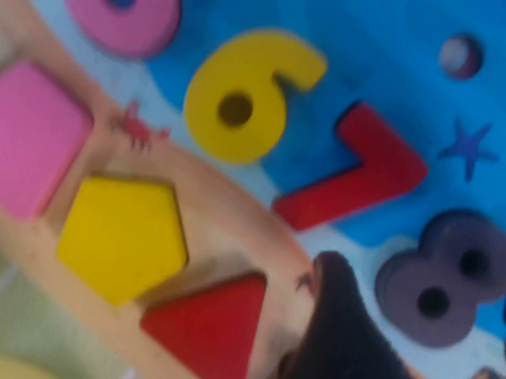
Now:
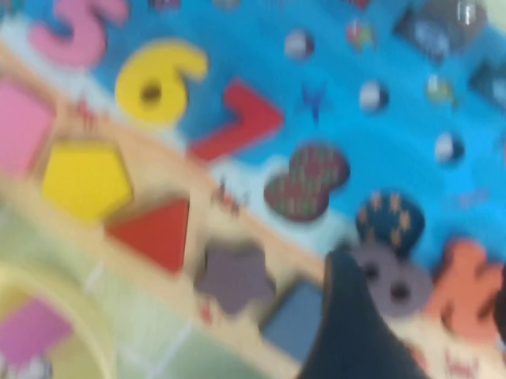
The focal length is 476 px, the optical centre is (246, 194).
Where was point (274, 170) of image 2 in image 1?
[395, 252]
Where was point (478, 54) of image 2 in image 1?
out of view
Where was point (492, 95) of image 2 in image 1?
out of view
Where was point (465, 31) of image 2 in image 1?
out of view
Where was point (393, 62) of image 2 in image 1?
out of view
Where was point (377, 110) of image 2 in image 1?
out of view
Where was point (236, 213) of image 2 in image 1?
hidden
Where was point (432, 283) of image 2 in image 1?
out of view
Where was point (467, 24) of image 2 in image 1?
out of view
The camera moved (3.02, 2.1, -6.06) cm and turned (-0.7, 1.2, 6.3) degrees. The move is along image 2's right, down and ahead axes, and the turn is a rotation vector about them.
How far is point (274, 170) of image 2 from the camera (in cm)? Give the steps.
In image 1: (395, 252)
Lens distortion: small
With the camera's turn undone = (395, 252) rotated by (0.7, -1.2, -6.3) degrees = (389, 230)
Disparity in x = 389 − 274 = 115 px
Pixels from centre = 389 − 246 = 143 px
Depth = (focal length × move right − pixels from centre × move ahead) / disparity = (476 × 3.02 − 143 × (-6.06)) / 115 = (1437.52 − (-866.58)) / 115 = 2304.1 / 115 = 20.0 cm
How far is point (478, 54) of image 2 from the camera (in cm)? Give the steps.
In image 1: out of view, so can't triangulate
Estimated depth ≈ 19.6 cm
